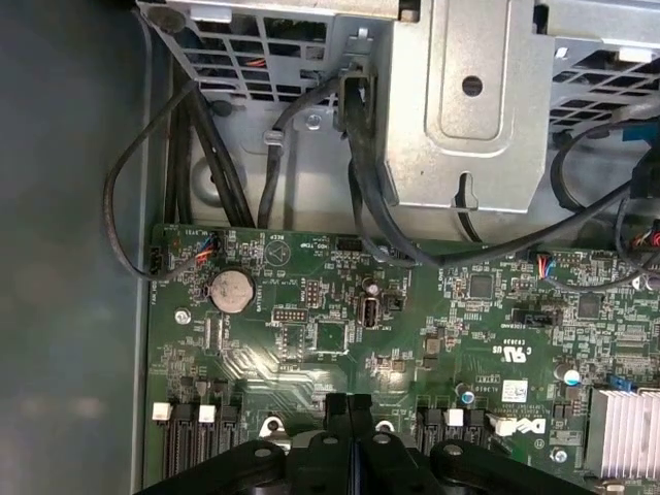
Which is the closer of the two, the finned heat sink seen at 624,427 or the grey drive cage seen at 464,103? The grey drive cage
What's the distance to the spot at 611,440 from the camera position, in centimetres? About 20.3 cm
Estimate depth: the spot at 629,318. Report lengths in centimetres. About 21.0 cm
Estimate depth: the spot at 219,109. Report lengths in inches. About 8.1 in
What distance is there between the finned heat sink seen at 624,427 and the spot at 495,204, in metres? About 0.164 m
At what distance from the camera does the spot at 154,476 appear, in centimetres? About 19.9 cm
